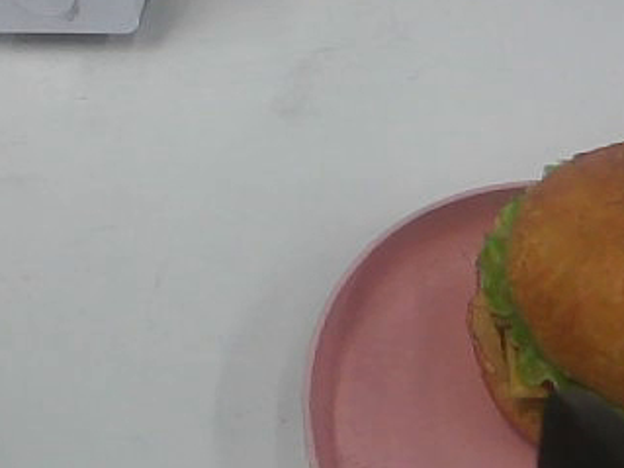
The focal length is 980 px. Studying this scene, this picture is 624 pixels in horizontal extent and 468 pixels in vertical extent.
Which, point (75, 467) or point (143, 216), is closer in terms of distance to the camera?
point (75, 467)

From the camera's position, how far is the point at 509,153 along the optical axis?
1.578 feet

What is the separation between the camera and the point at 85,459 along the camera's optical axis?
0.38 m

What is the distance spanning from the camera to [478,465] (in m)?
0.38

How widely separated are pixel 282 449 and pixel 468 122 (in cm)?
20.0

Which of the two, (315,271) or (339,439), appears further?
(315,271)

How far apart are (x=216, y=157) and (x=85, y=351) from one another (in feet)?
0.40

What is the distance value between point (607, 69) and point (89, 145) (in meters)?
0.27

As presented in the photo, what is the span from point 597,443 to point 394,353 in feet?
0.97

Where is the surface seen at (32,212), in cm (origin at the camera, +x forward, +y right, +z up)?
(46.2, -13.4, 1.0)

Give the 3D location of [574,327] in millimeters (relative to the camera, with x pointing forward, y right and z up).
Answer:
(323, 84, -30)

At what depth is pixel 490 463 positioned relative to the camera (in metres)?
0.38

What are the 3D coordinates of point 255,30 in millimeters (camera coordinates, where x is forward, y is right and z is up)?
(543, -32, 114)

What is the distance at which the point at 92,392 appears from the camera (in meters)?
0.40

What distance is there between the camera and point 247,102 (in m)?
0.51

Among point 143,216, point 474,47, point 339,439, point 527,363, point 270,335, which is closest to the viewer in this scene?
point 527,363

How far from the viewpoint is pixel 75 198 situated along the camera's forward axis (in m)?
0.47

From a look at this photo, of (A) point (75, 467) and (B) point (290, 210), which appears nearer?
(A) point (75, 467)

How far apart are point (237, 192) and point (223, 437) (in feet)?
0.42

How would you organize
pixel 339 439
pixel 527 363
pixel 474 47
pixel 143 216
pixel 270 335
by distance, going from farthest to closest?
1. pixel 474 47
2. pixel 143 216
3. pixel 270 335
4. pixel 339 439
5. pixel 527 363

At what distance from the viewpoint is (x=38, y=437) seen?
389 mm

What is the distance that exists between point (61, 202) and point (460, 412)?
0.21m

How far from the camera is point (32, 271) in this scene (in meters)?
0.44
